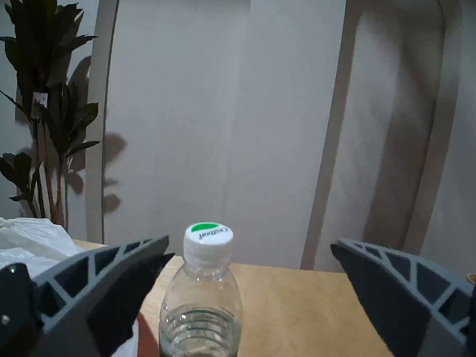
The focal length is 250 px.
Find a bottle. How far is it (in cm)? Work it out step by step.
Pixel: (201, 305)
Endpoints: (159, 323), (241, 323)
Size in pixels = 241 − 159 = 82 px
True size ≈ 5.6 cm
Distance = focal length × true size / size in pixels = 250 × 5.6 / 82 = 17.1 cm
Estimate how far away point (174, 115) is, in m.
1.490
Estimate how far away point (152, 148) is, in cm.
152.0
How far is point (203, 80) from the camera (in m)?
1.462
